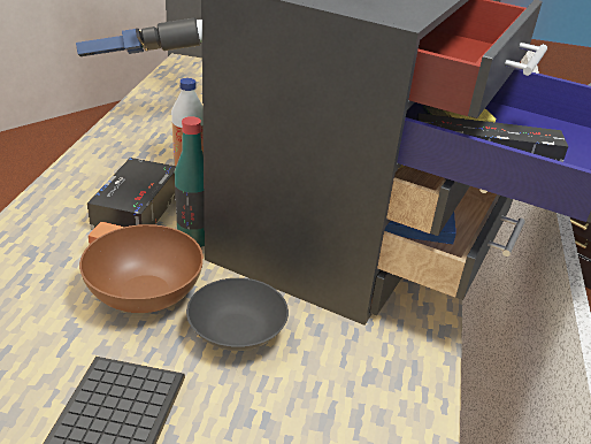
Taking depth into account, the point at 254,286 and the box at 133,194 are 31 cm apart.
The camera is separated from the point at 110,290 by 104 cm.
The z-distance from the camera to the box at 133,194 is 118 cm.
